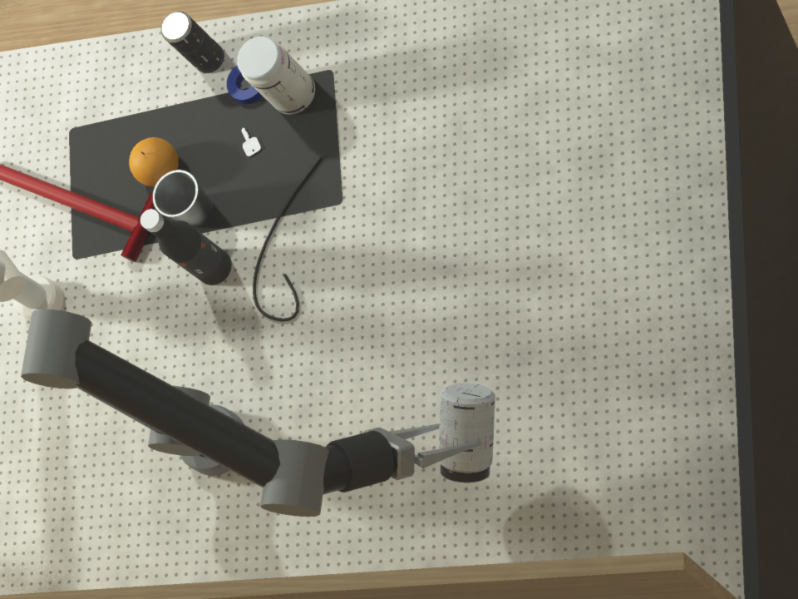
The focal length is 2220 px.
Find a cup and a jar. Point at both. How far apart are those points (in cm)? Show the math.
Cup: at (182, 199), depth ≈ 350.7 cm
Jar: at (276, 75), depth ≈ 338.3 cm
Offset in the image plane ≈ 24.0 cm
Depth offset = 350.7 - 338.3 = 12.4 cm
Straight-line distance = √(offset in the image plane² + depth offset²) = √(24.0² + 12.4²) = 27.0 cm
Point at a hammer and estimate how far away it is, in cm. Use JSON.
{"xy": [86, 207], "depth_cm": 355.7}
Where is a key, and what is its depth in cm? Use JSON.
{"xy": [250, 144], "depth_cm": 351.2}
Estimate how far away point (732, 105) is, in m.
3.118
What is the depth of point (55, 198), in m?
3.585
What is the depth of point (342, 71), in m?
3.500
